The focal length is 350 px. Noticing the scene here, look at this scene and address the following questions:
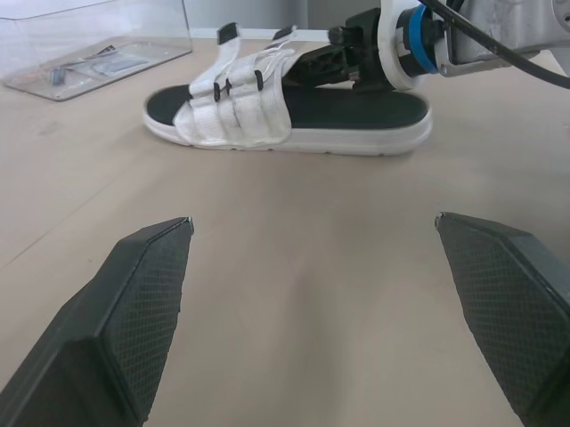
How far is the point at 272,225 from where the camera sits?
0.230 m

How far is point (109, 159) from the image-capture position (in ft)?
1.053

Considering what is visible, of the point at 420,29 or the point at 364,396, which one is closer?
the point at 364,396

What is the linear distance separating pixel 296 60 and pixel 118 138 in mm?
196

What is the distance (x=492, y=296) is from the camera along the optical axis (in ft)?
0.245

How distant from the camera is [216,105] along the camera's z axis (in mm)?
292

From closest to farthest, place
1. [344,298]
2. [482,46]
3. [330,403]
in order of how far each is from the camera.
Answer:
[330,403] → [344,298] → [482,46]

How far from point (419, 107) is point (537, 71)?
97mm

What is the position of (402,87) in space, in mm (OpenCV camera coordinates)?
(93, -102, 285)

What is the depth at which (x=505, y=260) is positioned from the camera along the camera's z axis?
70 mm

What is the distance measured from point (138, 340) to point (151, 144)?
0.309 m

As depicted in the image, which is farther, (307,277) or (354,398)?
(307,277)

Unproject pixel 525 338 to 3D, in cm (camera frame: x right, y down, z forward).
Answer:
(4.4, 2.4, 6.5)

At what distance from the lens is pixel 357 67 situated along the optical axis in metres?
0.288

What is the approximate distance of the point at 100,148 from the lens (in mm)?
342

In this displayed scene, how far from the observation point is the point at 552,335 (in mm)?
59

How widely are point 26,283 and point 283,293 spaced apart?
152 millimetres

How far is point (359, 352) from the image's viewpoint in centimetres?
15.4

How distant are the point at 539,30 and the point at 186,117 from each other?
10.12 inches

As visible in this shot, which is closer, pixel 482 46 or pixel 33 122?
pixel 482 46

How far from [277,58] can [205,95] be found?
70 millimetres

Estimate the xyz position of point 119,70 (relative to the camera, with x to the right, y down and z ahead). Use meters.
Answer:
(-0.239, -0.200, 0.493)

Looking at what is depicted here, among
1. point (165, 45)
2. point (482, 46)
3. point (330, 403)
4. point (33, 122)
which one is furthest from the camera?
point (165, 45)
